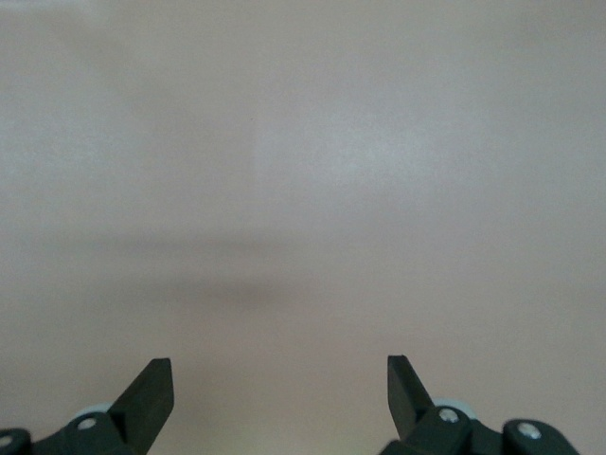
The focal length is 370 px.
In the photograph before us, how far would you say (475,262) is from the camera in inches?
25.66

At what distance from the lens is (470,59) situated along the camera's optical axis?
61.1 cm

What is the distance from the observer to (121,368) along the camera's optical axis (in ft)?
2.24

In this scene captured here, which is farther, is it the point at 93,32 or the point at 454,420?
the point at 93,32

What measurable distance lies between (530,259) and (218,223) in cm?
56.1

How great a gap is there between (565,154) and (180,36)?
27.17 inches

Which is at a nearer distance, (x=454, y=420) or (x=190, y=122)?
(x=454, y=420)

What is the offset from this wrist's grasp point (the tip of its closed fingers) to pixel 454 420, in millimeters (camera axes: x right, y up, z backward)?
(53, 5, 61)

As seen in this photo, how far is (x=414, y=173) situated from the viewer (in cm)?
63.5

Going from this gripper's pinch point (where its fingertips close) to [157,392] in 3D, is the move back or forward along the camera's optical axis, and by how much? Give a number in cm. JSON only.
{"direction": "back", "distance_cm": 2.9}

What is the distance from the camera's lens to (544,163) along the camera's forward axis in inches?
24.77

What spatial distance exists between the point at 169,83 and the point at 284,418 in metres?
0.64

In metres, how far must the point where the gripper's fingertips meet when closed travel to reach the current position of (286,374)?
0.56

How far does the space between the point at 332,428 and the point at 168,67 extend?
718mm

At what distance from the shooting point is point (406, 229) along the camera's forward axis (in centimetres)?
64.7

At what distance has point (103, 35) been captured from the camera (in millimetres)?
615

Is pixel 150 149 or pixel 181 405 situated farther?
pixel 181 405

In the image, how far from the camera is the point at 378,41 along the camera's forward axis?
0.61m

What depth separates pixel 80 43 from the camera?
0.62m

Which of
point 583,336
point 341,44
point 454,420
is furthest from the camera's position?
point 583,336

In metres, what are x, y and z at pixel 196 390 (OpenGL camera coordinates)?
(-0.206, -0.304, -0.689)

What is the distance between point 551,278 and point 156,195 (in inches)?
28.38

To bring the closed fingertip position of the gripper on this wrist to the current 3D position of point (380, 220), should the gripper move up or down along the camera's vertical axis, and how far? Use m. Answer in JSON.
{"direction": "up", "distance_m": 0.075}

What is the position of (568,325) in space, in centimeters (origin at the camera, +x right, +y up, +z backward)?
(48.1, -17.6, -66.3)

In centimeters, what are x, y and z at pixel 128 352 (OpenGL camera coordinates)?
(-33.1, -23.0, -68.0)

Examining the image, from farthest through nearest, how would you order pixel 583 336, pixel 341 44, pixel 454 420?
pixel 583 336
pixel 341 44
pixel 454 420
